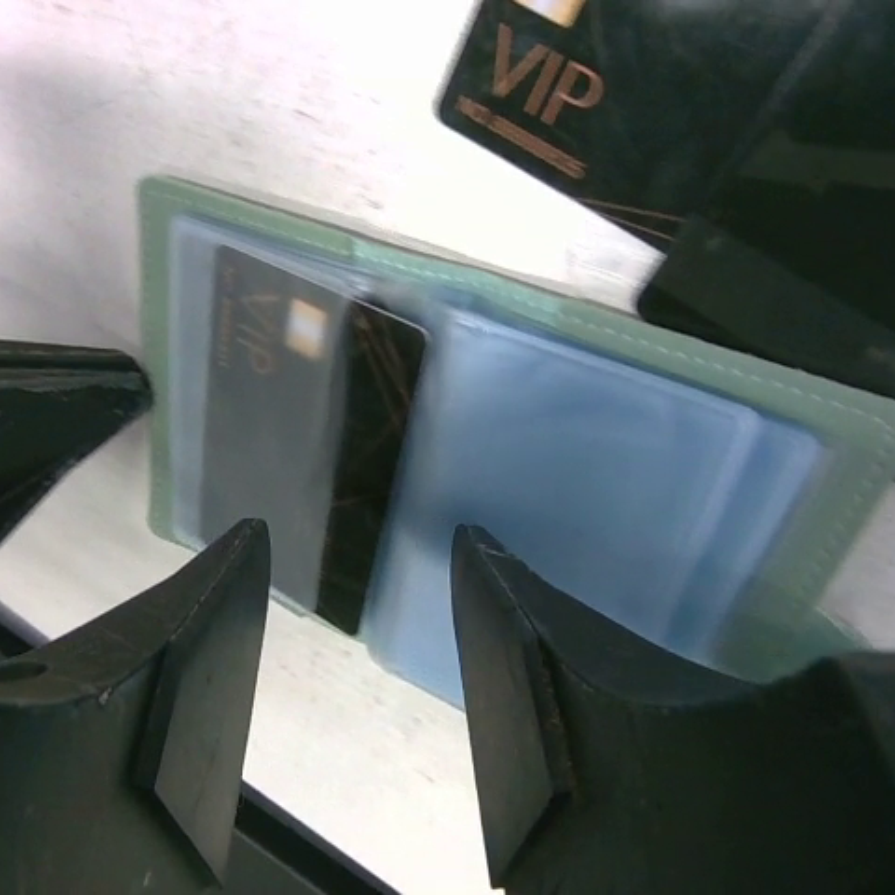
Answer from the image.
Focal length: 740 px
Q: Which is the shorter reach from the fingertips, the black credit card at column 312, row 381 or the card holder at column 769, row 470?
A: the black credit card
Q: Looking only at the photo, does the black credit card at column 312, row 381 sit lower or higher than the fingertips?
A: higher
